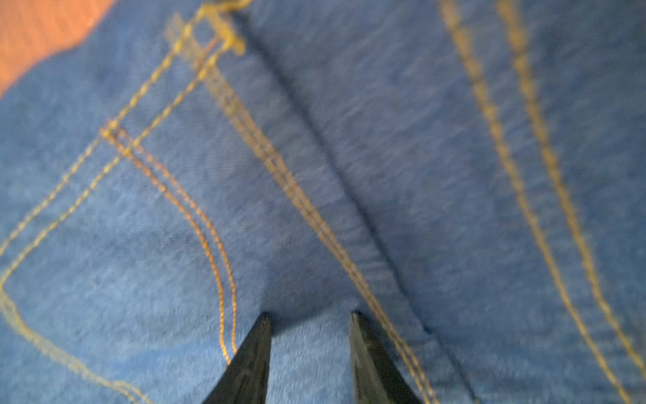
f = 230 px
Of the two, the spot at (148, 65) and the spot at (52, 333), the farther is the spot at (52, 333).
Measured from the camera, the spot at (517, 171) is 2.4 inches away.
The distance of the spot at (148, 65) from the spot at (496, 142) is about 4.0 inches.
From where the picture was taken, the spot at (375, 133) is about 2.6 inches away.
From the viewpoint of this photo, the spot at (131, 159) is 3.1 inches away.
